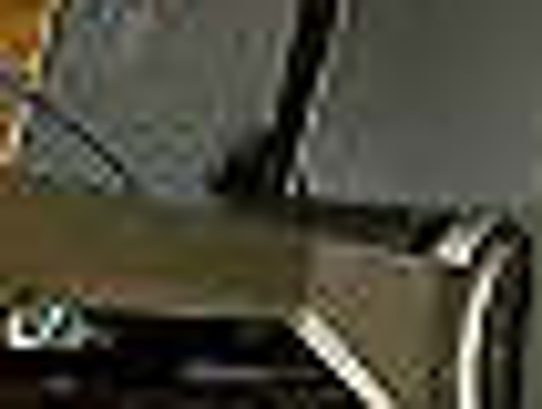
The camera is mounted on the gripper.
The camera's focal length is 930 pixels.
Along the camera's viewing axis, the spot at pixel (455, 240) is 15.3 in out.
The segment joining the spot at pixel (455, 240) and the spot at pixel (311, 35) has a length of 9.5 in.
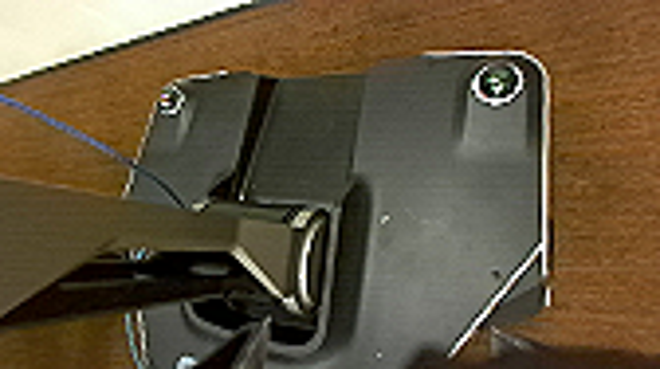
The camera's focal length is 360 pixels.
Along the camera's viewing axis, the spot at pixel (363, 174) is 18.3 in out.
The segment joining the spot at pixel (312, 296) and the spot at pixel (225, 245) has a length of 5.2 in.
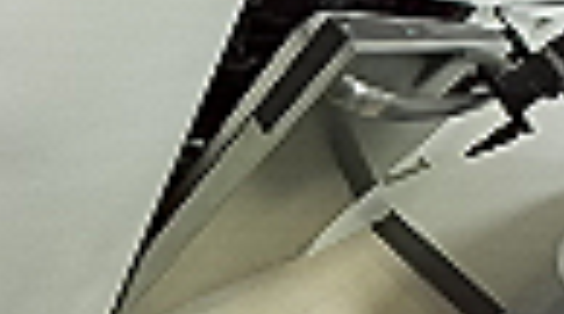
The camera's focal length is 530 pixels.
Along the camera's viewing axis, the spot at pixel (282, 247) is 47.0 in out.
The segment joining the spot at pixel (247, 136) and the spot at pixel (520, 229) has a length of 45.8 in.
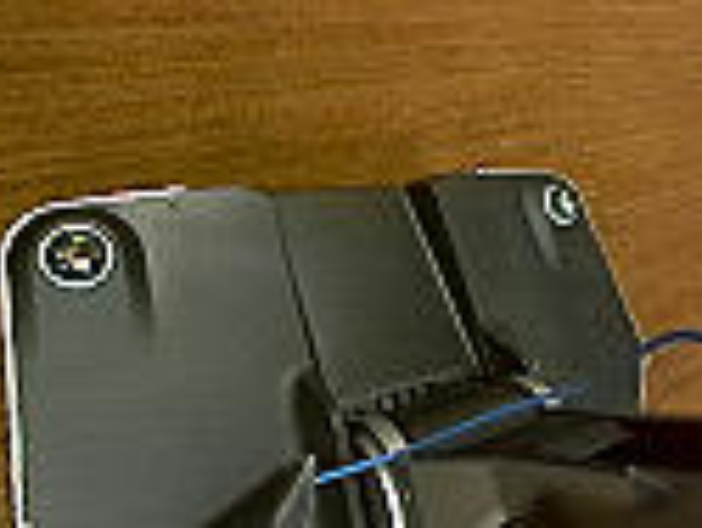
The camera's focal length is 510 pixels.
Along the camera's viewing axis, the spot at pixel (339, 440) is 15.9 in out.
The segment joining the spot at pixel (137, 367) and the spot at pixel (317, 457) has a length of 6.4 in.
